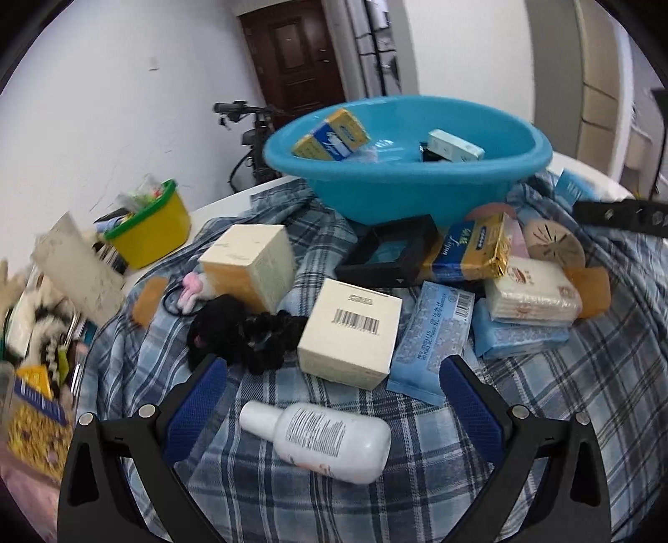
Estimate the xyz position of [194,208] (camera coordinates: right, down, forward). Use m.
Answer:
(-0.636, -0.338, 1.019)

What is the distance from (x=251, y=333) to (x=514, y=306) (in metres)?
0.185

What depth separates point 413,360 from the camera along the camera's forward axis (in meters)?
0.146

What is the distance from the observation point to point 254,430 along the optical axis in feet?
0.438

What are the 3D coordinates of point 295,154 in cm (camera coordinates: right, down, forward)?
(-4.8, -16.0, 29.1)

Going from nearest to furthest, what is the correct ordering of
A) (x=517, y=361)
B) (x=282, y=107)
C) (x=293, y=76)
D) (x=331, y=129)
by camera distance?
(x=517, y=361) → (x=331, y=129) → (x=293, y=76) → (x=282, y=107)

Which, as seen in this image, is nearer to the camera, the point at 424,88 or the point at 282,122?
the point at 424,88

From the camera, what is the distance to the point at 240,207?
14.80 inches

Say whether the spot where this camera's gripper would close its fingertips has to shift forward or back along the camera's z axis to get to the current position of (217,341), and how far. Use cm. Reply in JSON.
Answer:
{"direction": "forward", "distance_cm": 2.7}

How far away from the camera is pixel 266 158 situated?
0.759 feet

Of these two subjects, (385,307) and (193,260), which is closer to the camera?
(385,307)

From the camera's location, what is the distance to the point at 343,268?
0.208 m

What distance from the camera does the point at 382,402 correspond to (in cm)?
15.2

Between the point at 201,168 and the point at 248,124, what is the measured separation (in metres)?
1.399

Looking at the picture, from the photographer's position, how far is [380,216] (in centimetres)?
22.8

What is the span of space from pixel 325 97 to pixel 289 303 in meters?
4.024

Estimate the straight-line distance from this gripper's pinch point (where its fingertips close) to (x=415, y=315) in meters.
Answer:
0.068

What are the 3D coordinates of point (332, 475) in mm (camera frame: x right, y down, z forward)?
(-1, 98, 103)

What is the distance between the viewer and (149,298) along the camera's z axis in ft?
0.757

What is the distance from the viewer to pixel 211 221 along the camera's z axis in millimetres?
312

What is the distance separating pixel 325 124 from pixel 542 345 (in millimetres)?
307

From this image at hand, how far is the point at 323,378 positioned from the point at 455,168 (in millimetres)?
164

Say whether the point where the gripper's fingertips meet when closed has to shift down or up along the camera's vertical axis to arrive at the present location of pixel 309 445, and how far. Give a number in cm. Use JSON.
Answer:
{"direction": "down", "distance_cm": 4.6}

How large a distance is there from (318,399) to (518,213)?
0.899ft

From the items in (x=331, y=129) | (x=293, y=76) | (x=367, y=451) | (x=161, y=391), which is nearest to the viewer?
(x=367, y=451)

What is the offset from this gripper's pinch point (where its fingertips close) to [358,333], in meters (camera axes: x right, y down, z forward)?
(0.014, -0.006, 0.008)

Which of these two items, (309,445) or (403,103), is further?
(403,103)
